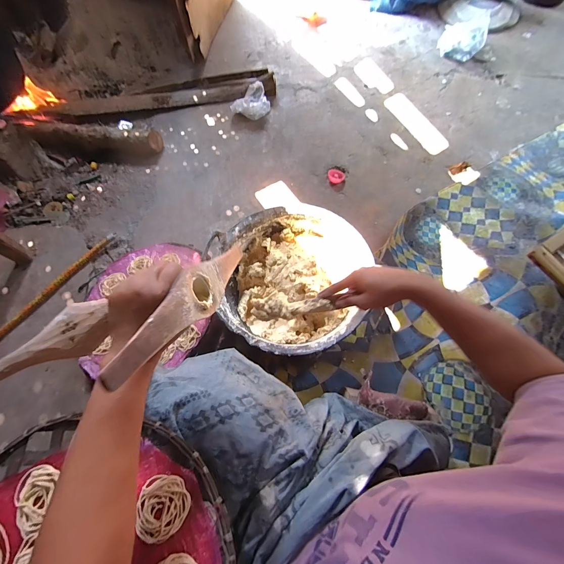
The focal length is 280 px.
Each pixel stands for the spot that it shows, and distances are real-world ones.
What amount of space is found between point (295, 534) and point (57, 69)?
6.470 feet

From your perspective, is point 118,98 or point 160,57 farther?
point 160,57

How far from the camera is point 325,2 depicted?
155.0 cm

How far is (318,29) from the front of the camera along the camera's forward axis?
150.4 centimetres

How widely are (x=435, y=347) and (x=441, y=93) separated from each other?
115.6cm

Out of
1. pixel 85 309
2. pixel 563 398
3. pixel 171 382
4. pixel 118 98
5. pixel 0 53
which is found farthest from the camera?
pixel 118 98

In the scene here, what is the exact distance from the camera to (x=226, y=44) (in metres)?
1.505

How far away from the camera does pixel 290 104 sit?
1.283 metres

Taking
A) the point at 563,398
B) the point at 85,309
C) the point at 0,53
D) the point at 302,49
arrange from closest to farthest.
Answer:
1. the point at 563,398
2. the point at 85,309
3. the point at 0,53
4. the point at 302,49

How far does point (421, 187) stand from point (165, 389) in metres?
1.067

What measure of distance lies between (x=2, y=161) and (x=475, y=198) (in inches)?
70.06

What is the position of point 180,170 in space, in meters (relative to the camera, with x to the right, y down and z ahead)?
(-0.412, -0.453, 1.146)

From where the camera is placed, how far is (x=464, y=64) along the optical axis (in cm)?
133.2

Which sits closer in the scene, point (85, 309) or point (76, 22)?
point (85, 309)

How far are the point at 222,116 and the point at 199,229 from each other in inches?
23.68

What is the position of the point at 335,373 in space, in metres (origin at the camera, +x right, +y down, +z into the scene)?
(0.149, 0.253, 0.782)

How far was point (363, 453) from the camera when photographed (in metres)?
0.451

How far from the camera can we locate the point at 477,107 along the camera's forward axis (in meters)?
1.187

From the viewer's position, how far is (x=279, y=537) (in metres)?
0.387

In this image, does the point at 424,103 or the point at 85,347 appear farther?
the point at 424,103

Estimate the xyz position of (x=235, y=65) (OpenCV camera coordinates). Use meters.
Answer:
(-0.237, -1.093, 1.433)

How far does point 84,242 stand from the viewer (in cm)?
103.3

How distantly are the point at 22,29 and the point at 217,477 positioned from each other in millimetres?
2173
